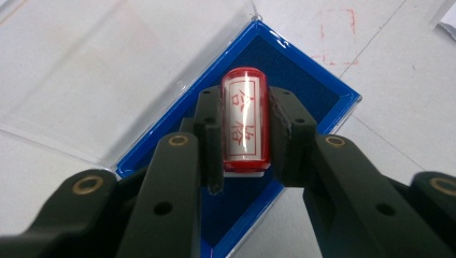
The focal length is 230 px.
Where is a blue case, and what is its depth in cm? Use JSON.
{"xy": [260, 51], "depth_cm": 15.1}
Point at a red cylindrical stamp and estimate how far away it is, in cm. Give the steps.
Position in the image: (244, 87)
Edges: (244, 67), (246, 172)
Size in pixels = √((246 - 244)² + (172 - 67)²) = 105 px
Physical size ≈ 4.8 cm
Depth = focal length × physical size / size in pixels = 230 × 4.8 / 105 = 10.5 cm
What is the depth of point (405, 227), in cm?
4.9
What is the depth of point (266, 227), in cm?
14.5
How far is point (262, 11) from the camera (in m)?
0.172
